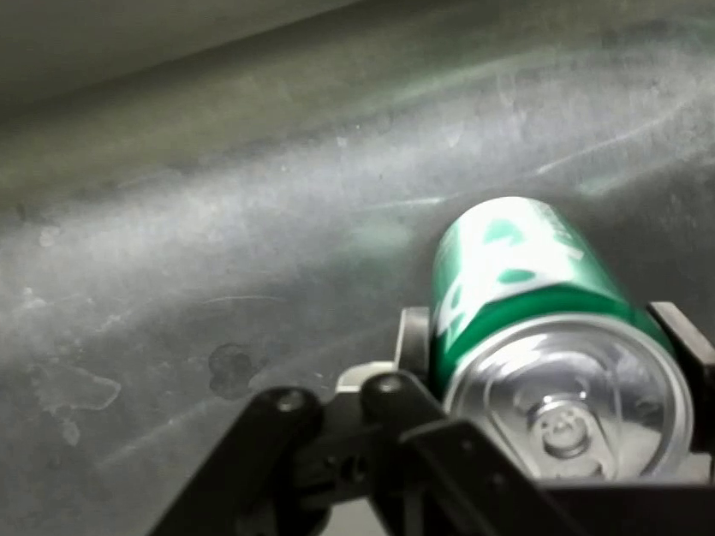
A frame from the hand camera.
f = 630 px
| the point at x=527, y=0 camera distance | 20.6 centimetres |
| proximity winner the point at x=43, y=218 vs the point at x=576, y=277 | The point at x=576, y=277 |
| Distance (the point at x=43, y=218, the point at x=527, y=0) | 18.4 centimetres |
